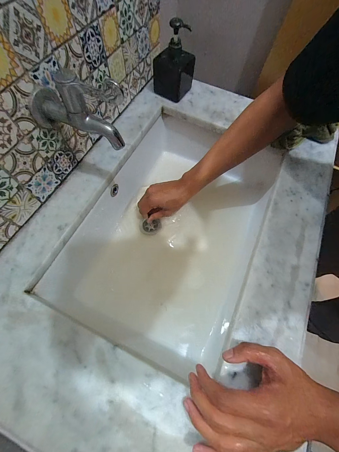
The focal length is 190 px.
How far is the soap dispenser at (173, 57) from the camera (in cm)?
39.9
